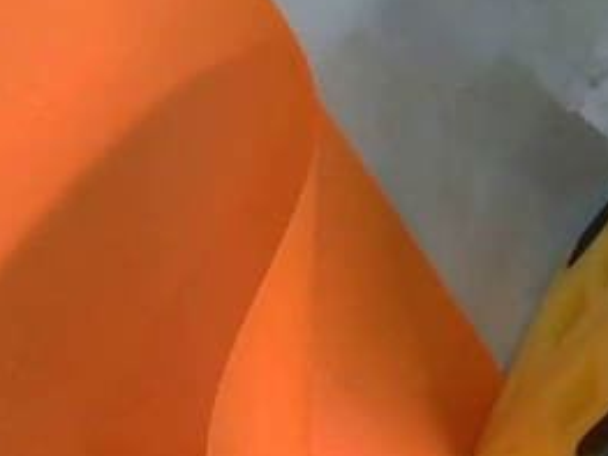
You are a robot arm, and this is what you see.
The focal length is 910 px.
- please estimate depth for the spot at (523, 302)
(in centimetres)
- approximately 15.5 centimetres
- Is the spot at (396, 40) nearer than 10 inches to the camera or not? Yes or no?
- yes
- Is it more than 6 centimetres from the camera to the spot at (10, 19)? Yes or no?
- yes
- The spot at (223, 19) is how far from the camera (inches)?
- approximately 5.5 inches
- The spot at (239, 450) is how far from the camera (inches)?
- approximately 5.2 inches
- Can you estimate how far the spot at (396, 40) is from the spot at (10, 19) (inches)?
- approximately 2.4 inches
